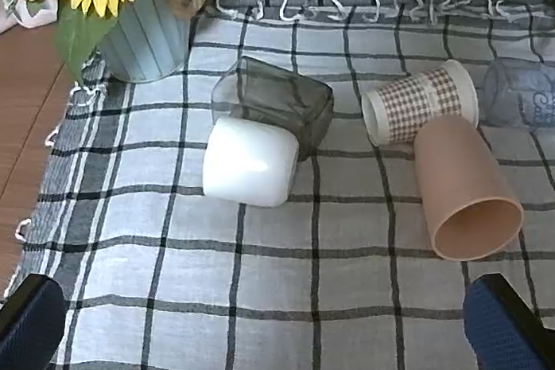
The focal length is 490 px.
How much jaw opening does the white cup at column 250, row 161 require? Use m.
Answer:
0.07
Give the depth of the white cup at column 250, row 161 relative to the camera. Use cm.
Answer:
36
